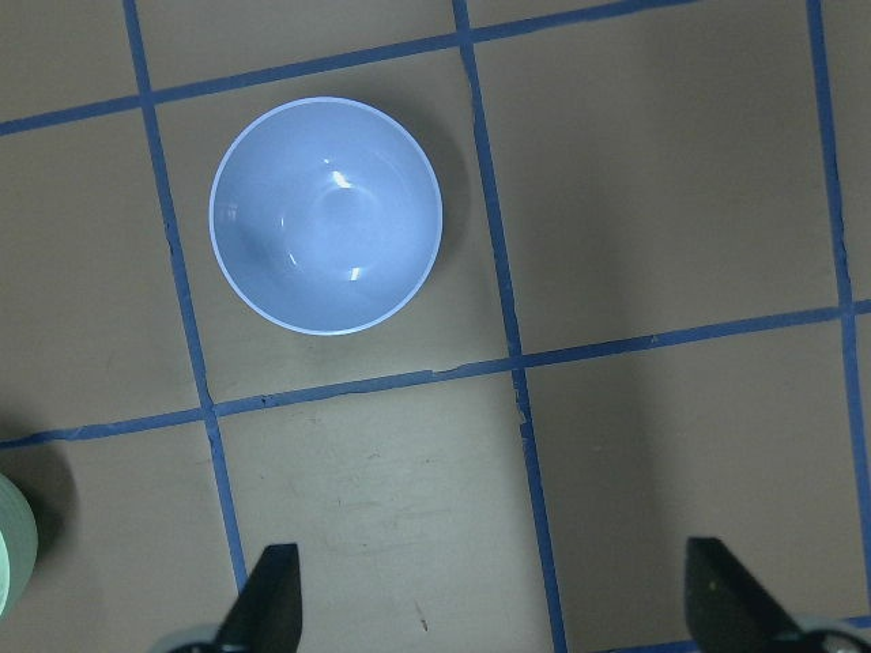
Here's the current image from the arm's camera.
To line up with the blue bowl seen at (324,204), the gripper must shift left.
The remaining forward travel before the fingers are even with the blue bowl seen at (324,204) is 311 mm.
